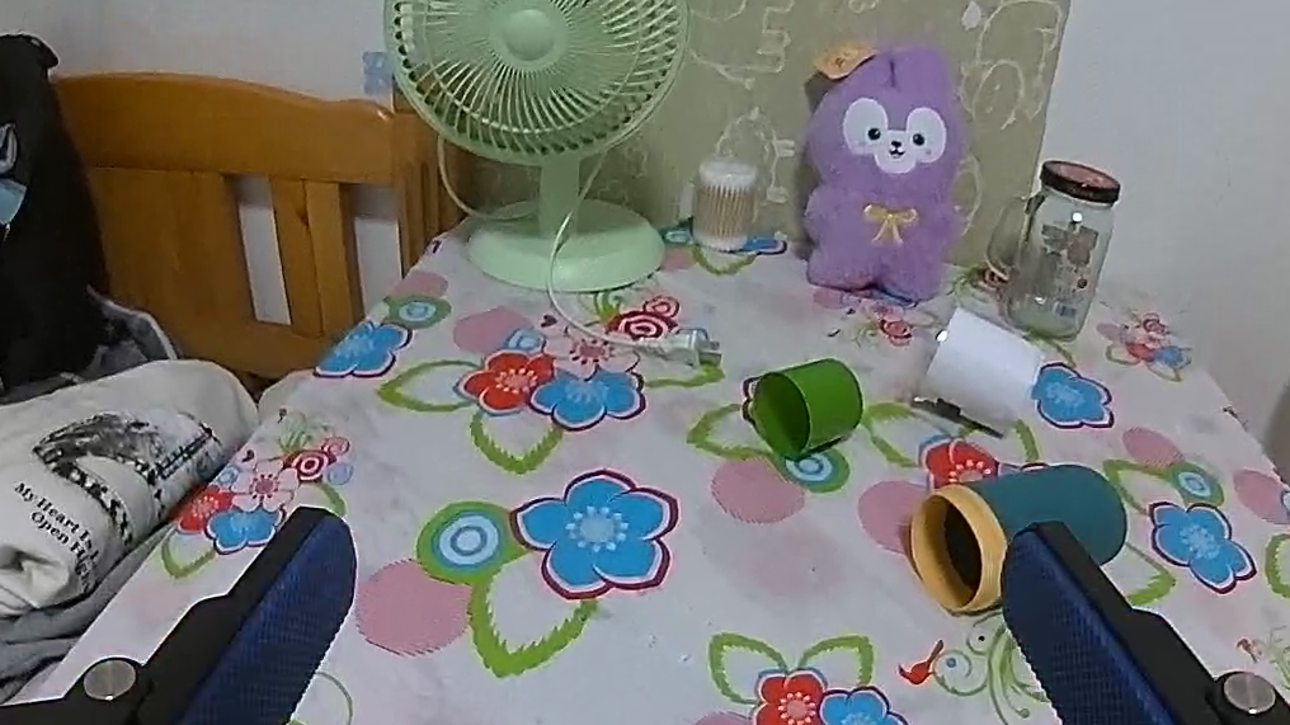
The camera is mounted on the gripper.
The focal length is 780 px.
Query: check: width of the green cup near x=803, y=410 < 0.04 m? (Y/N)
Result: N
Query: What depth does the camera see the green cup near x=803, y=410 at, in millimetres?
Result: Along the camera's viewing axis, the green cup near x=803, y=410 is 472 mm out.
